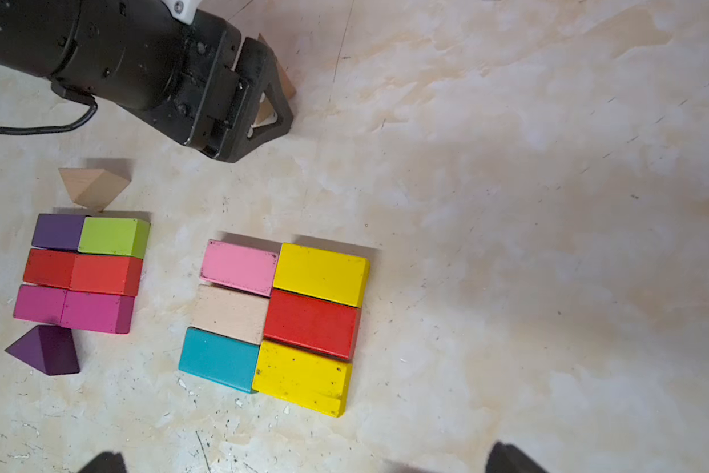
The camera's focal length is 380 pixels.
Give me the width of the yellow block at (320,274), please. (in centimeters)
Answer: Around 3.0 centimeters
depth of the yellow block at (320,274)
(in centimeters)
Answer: Around 25.9 centimeters
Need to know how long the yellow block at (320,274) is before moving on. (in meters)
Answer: Around 0.063 meters
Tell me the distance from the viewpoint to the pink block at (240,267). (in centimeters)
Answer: Around 27.9 centimeters
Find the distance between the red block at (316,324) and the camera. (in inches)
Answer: Around 9.9 inches
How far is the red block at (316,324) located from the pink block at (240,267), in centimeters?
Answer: Around 6.9 centimeters
